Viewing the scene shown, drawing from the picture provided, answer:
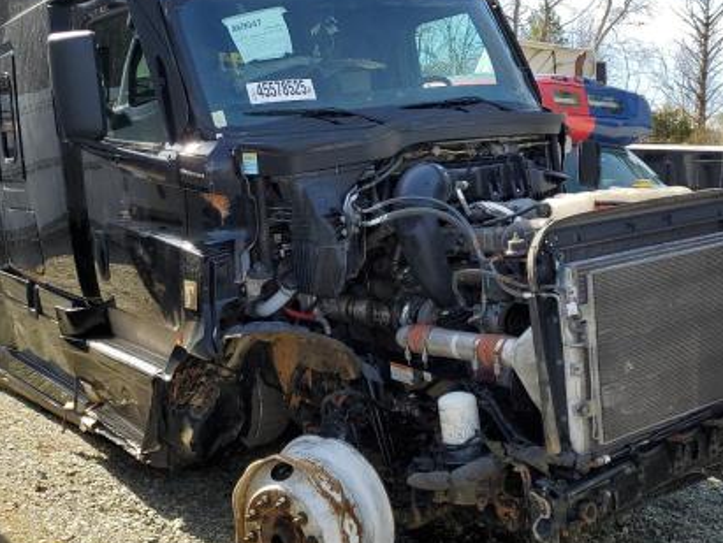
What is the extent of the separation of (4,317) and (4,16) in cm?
198

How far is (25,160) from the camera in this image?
566cm

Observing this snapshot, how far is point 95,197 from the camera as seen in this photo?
4.87 meters

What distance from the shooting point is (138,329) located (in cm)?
469

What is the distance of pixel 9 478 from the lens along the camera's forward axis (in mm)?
4947

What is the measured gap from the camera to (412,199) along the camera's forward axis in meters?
3.76

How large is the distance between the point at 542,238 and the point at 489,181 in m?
1.11

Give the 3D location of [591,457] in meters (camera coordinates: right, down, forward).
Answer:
(0.78, 0.63, 3.28)

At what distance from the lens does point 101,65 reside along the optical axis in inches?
186

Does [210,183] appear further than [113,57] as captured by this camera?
No

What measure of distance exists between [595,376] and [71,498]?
109 inches

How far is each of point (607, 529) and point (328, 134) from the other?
2184 millimetres

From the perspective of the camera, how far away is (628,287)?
3.40m

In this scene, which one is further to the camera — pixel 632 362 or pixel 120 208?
pixel 120 208

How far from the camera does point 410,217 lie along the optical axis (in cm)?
377

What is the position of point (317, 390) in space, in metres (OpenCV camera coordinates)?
(-0.18, 0.50, 3.98)

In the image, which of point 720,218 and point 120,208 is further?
point 120,208

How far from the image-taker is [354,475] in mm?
3457

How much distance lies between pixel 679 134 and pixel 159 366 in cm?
3187

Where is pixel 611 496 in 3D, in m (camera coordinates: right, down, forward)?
(0.85, 0.77, 3.30)

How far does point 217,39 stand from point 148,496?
2264 mm
